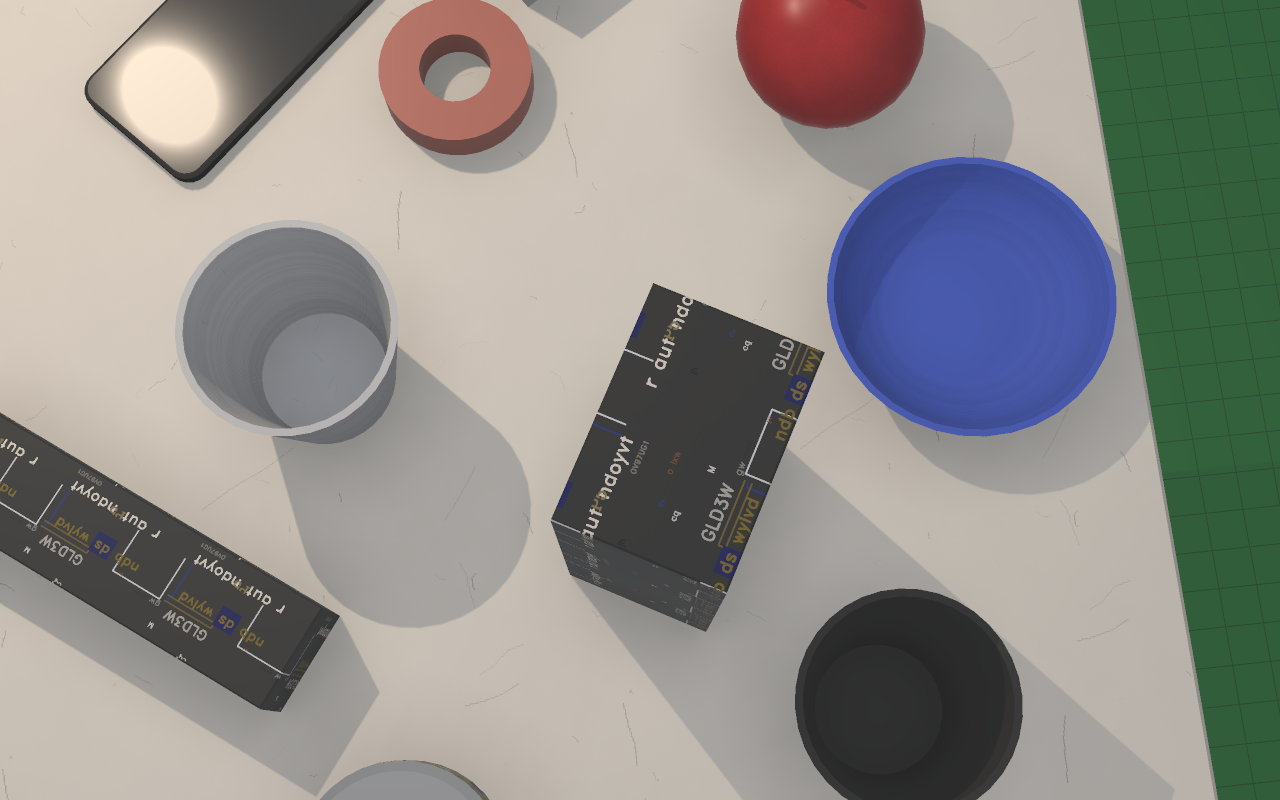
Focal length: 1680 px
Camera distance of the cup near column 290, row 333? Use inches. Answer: 29.1
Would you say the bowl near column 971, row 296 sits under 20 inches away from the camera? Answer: no
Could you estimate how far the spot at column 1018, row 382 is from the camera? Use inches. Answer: 28.8
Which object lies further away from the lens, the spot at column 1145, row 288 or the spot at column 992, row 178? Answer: spot at column 1145, row 288
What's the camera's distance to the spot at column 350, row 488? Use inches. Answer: 28.7
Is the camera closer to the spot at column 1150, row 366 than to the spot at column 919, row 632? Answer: no
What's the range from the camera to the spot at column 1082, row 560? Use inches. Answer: 28.5
